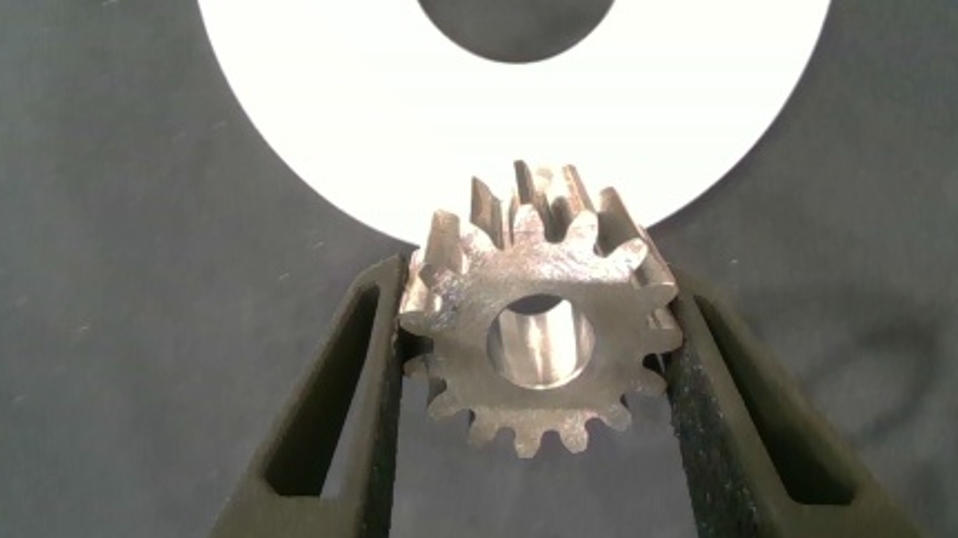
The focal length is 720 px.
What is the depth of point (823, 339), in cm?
18.7
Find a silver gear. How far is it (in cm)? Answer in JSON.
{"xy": [543, 287], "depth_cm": 10.2}
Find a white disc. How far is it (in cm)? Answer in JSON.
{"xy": [394, 116], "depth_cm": 16.8}
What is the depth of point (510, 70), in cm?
16.5
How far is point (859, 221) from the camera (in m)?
0.179
